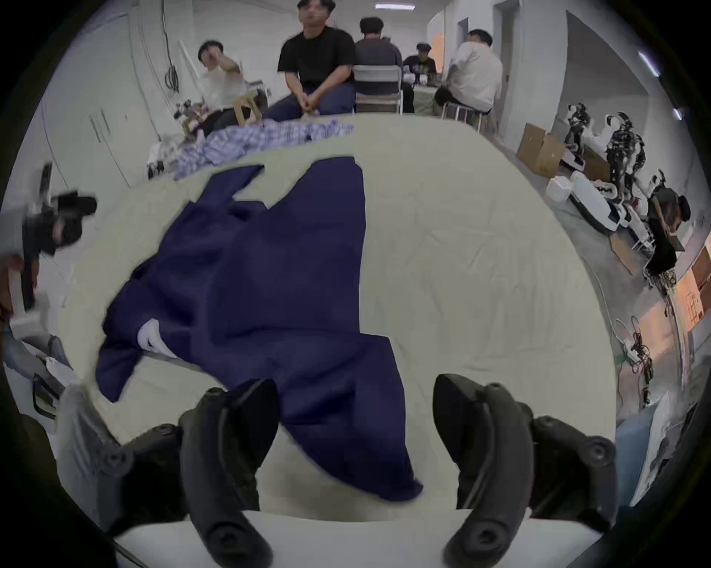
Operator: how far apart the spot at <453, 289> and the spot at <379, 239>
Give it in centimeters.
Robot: Taking depth into account, the spot at <453, 289> and the spot at <379, 239> are 11.1 centimeters apart.
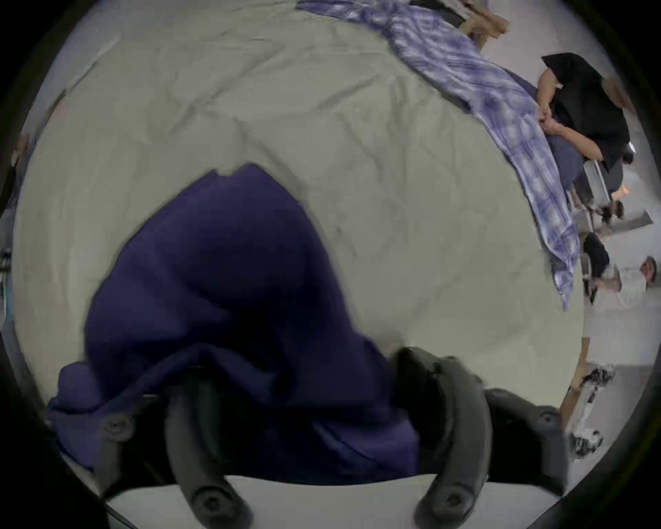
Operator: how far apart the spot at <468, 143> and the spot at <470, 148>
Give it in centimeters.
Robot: Taking depth into account, the spot at <468, 143> and the spot at <470, 148> are 0.5 centimeters apart.
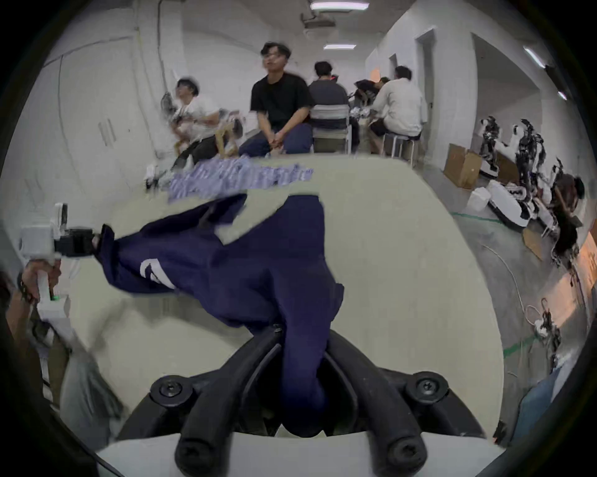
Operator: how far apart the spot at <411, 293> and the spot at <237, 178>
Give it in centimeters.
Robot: Taking depth into account, the spot at <411, 293> and the spot at <237, 178> are 71.1 centimeters apart.
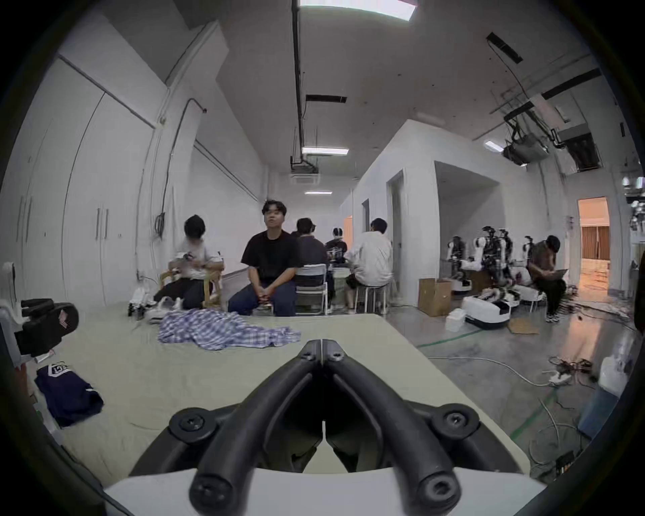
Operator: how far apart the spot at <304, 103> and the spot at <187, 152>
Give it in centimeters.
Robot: Taking depth into account, the spot at <304, 103> and the spot at <187, 152> are 422.9 centimeters apart.
